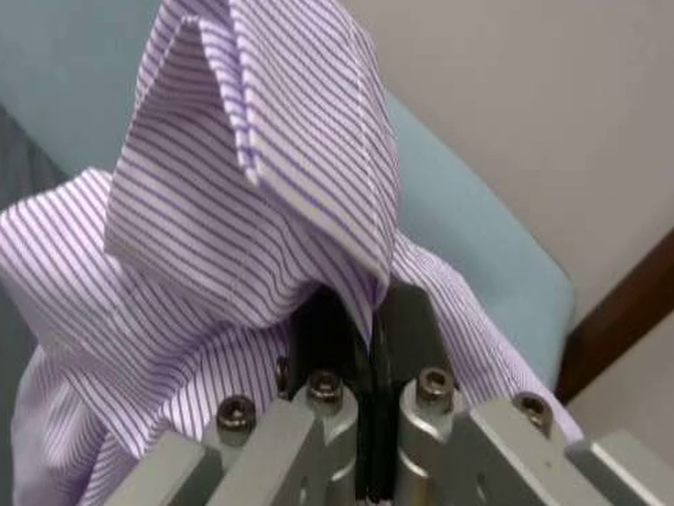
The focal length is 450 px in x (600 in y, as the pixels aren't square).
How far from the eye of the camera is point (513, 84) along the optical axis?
608mm

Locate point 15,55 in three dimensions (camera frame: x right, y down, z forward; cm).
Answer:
(-58.5, -27.0, 77.6)

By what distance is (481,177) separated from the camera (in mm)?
665

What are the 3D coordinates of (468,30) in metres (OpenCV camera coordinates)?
(0.173, -0.220, 0.610)

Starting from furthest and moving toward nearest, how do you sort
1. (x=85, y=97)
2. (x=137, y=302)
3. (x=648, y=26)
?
(x=85, y=97) → (x=648, y=26) → (x=137, y=302)

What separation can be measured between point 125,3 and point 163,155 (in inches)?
25.56

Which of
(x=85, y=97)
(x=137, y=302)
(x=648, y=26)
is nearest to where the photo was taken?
(x=137, y=302)

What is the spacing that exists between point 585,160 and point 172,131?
61.2 cm

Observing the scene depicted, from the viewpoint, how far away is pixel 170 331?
127mm

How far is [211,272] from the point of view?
117 millimetres

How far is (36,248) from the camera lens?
125mm

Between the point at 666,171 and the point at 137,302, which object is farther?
the point at 666,171

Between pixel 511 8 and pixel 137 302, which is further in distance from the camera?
pixel 511 8

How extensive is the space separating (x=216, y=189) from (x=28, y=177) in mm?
811

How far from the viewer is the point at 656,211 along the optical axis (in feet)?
1.91

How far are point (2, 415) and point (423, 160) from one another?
574mm

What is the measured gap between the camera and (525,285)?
0.56 metres

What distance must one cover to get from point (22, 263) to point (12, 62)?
0.87 meters

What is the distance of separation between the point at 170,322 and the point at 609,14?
0.59 metres

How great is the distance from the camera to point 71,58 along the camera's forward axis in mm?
721

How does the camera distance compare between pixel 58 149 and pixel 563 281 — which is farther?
pixel 58 149

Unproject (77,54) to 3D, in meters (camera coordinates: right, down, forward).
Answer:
(-0.430, -0.247, 0.713)

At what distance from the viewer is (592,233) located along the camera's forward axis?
0.62 m
